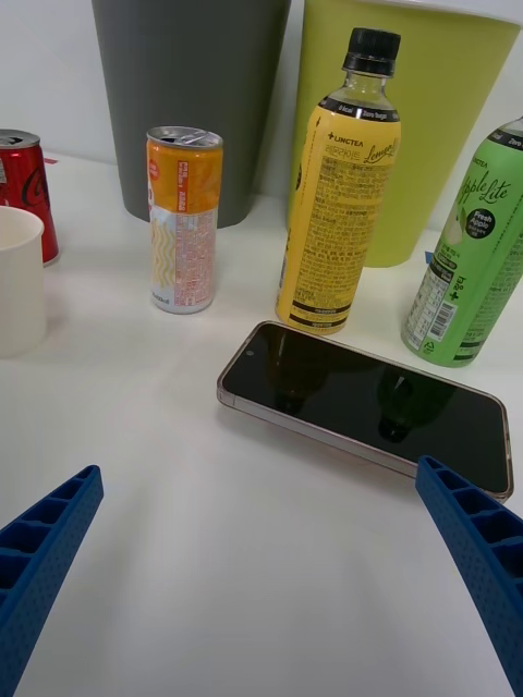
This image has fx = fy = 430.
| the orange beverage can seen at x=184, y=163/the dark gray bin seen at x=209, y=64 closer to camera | orange beverage can |
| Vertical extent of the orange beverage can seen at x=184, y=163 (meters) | 0.132 |
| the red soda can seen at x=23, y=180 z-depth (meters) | 0.333 |
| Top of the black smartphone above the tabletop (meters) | 0.040 |
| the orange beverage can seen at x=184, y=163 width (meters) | 0.048 |
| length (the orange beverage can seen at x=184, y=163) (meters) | 0.138 |
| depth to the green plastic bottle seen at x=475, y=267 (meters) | 0.292 |
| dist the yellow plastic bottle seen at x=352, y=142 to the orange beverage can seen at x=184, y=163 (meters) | 0.108 |
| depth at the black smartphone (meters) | 0.241 |
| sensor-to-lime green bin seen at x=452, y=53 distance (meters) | 0.347 |
